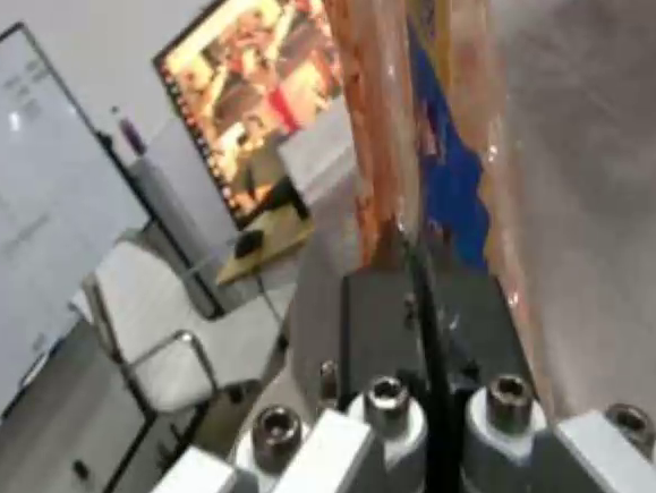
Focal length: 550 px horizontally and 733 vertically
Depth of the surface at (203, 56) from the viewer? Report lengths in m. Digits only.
1.34
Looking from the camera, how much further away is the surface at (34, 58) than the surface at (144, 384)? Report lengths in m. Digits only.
0.82
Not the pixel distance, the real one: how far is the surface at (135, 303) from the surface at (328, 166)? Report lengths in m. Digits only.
2.23
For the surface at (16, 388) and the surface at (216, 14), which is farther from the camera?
surface at (16, 388)
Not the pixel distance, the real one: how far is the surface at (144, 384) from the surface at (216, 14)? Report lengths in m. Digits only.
1.25
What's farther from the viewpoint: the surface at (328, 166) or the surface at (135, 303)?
surface at (135, 303)
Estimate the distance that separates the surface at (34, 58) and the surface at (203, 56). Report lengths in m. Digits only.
2.10
